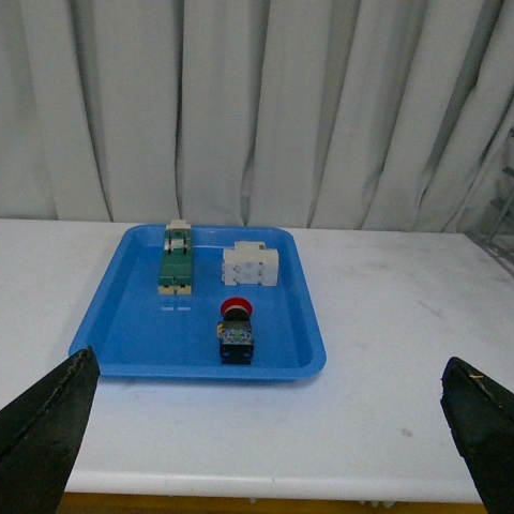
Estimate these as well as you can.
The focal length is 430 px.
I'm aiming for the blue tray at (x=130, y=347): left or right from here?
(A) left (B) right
(A) left

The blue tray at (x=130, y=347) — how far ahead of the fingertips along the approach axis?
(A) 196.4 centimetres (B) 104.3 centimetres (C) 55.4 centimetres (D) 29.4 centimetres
(D) 29.4 centimetres

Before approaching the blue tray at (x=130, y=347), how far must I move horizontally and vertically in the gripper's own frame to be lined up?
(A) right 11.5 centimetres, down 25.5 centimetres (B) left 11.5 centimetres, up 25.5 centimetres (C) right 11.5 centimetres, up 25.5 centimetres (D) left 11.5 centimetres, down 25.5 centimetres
(D) left 11.5 centimetres, down 25.5 centimetres

